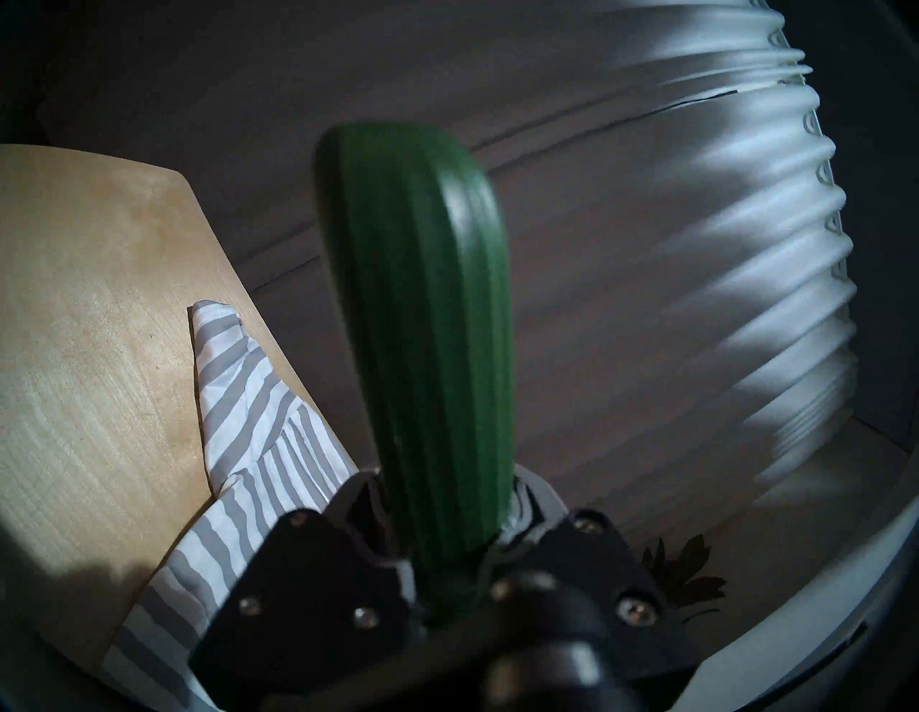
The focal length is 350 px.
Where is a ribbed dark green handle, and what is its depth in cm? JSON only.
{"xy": [410, 216], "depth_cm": 5.4}
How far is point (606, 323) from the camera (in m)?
1.131
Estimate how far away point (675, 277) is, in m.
1.123
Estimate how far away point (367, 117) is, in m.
0.847
